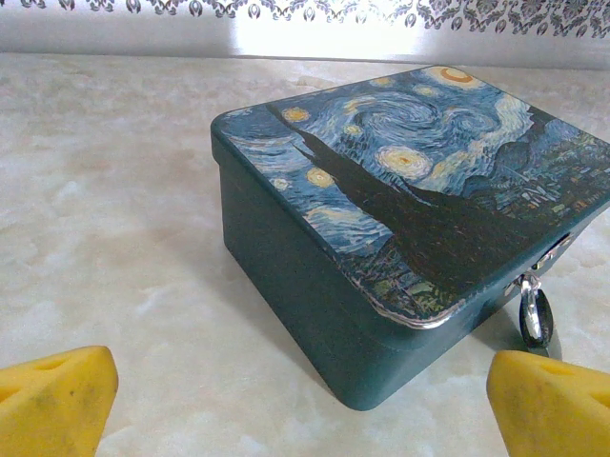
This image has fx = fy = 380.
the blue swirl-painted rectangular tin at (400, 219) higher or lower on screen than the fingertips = higher
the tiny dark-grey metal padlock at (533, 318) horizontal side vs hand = right
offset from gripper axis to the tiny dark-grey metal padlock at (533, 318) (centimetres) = 9.6 to the right and 2.8 down
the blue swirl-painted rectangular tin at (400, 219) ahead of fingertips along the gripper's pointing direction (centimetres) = 5.2
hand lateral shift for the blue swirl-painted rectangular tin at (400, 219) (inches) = 1.4 to the right
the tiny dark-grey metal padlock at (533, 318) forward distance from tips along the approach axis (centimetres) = 5.4
